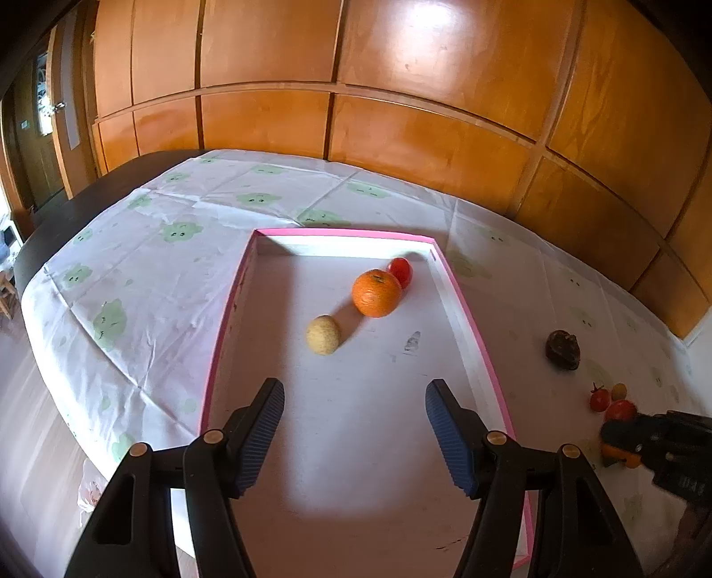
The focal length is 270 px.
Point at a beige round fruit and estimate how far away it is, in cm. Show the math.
Location: (323, 334)
Edges: (314, 319), (333, 352)
Size in the image = √((333 - 314)² + (352 - 319)²) = 38 px
Physical size ≈ 2.7 cm
Distance from the camera = focal length · physical size / size in the image = 270 · 2.7 / 38 = 19.2 cm
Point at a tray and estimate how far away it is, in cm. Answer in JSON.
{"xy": [464, 313], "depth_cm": 21.2}
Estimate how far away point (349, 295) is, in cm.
24.1
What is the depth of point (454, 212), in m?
0.396
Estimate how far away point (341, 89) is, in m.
0.381
